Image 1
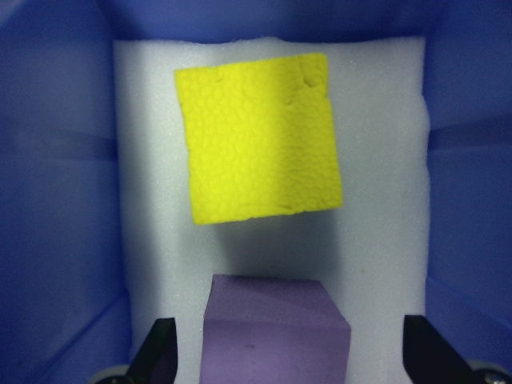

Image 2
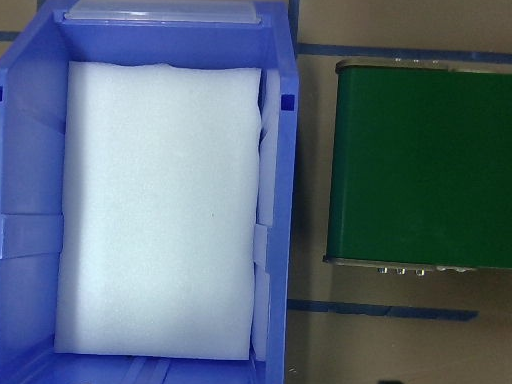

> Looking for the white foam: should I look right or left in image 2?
left
